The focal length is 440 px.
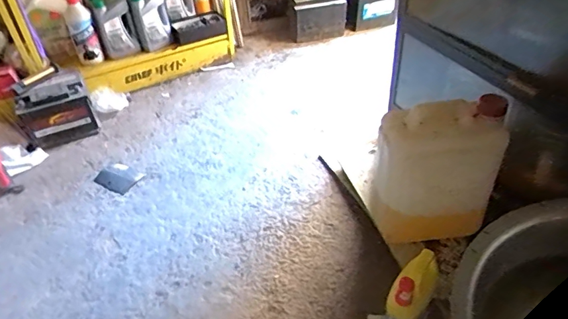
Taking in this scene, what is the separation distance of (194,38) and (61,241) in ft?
3.419

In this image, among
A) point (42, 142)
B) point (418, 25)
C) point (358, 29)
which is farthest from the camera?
point (358, 29)

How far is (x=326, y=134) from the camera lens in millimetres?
1655

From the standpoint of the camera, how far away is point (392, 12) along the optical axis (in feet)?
6.825

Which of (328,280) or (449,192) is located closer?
(449,192)

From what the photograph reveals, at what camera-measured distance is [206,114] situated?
1.755m

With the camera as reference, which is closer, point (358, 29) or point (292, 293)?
point (292, 293)

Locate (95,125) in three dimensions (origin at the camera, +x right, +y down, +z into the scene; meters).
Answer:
(-0.713, -0.129, 1.666)

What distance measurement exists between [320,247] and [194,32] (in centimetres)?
117.8

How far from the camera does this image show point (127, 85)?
184.2 cm

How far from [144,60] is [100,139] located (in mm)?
412

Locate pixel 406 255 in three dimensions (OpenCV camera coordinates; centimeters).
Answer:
(31.9, 25.0, 114.2)

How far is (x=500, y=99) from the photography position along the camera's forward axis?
3.213 ft

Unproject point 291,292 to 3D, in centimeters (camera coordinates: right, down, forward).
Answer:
(1.9, 33.7, 111.9)

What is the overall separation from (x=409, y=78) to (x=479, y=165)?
565 mm

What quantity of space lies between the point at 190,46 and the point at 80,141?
622 millimetres

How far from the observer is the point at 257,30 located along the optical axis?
2.404 metres

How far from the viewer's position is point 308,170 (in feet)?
4.865

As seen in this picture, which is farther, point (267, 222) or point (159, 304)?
point (267, 222)

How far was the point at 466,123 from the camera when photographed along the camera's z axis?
98.9cm

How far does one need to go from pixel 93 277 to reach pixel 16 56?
3.163 feet

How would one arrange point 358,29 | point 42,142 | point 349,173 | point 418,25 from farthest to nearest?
1. point 358,29
2. point 42,142
3. point 349,173
4. point 418,25

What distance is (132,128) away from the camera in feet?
5.559
